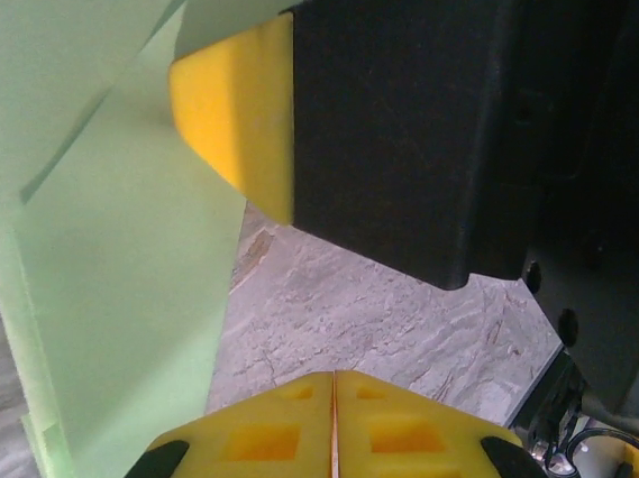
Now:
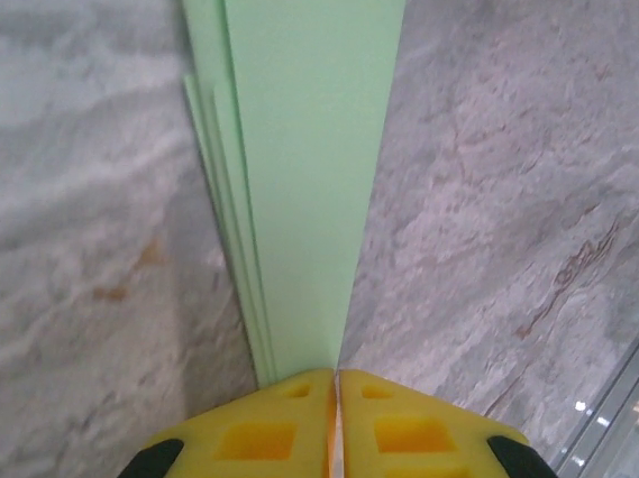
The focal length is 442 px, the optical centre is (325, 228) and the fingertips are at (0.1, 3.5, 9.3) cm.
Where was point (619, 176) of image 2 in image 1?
[450, 342]
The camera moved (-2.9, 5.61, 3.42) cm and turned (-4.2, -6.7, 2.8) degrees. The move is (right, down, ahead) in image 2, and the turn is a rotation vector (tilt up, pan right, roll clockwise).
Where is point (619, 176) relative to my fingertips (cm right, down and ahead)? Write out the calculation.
Same point in image 1: (450, 342)
Lens distortion: small
Corrected for the turn = (450, 342) rotated by (4.2, 6.7, -2.8) degrees = (510, 304)
Parallax in y = 304 - 176 = 128 px
Pixels from centre = 304 - 228 = 76 px
Depth = (focal length × move down - pixels from centre × move ahead) / parallax = (442 × 5.61 - 76 × 3.42) / 128 = (2479.62 - 259.92) / 128 = 2219.7 / 128 = 17.3 cm
Right of the camera = (x - centre x) × depth / focal length = (619 - 325) × 17.3 / 442 = 11.5 cm
Down from the camera = (y - centre y) × depth / focal length = (176 - 228) × 17.3 / 442 = -2.0 cm
Offset = (right, down, depth) - fingertips = (11.5, -2.0, 17.3) - (0.1, 3.5, 9.3) = (11.4, -5.5, 8.0) cm
Between the fingers? no
